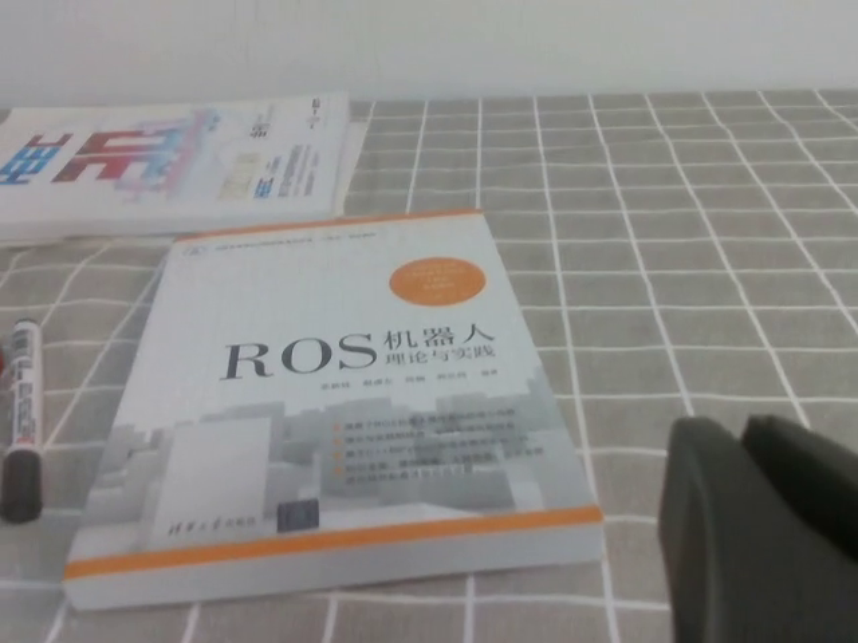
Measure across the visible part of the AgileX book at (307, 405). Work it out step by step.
True size ≈ 18.5 cm
Edge pixels: (113, 426), (548, 381)
Size in pixels = √((548 − 113)² + (426 − 381)²) = 437 px
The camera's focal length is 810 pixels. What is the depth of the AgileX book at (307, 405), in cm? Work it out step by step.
Distance = focal length × true size / size in pixels = 810 × 18.5 / 437 = 34.3 cm
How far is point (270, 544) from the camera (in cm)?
28.3
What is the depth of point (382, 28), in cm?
71.0
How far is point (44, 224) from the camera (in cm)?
53.0
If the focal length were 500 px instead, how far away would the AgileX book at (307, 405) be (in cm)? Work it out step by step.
Distance = focal length × true size / size in pixels = 500 × 18.5 / 437 = 21.2 cm
